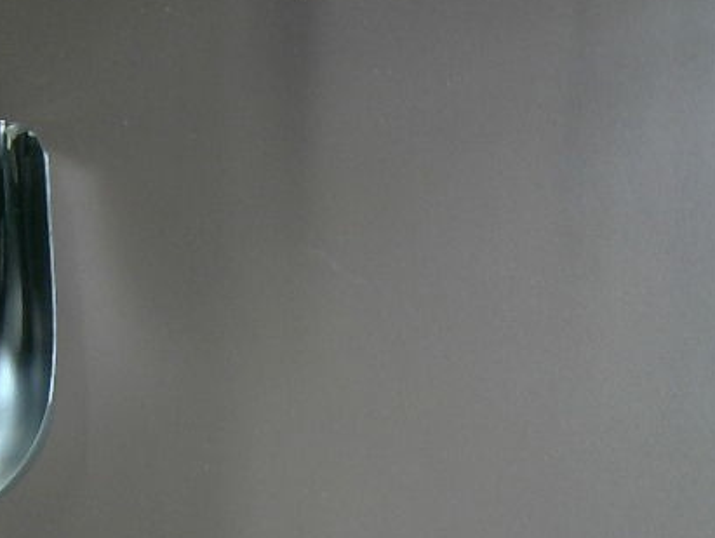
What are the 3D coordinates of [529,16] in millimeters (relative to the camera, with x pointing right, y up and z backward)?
(66, 96, -309)

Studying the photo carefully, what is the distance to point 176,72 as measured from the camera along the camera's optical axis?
1.014 feet

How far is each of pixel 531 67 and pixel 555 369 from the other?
0.117 m

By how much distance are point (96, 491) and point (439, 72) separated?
0.678 ft

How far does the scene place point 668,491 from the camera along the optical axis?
12.10 inches

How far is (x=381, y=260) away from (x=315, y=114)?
0.199ft

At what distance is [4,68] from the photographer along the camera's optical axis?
0.310 m

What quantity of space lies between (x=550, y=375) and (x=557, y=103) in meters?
0.105

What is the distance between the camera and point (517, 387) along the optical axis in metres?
0.308

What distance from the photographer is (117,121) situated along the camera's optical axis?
12.18 inches

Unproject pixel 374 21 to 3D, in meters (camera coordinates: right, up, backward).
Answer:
(0.007, 0.093, -0.309)

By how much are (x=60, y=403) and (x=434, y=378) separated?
0.143 meters

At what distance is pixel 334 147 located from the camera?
30.9 centimetres

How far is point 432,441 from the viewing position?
0.308 m

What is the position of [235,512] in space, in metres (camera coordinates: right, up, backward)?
(-0.047, -0.094, -0.309)

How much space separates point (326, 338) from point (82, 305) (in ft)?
0.305

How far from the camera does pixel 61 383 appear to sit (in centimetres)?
30.9

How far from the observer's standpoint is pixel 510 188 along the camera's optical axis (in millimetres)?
308
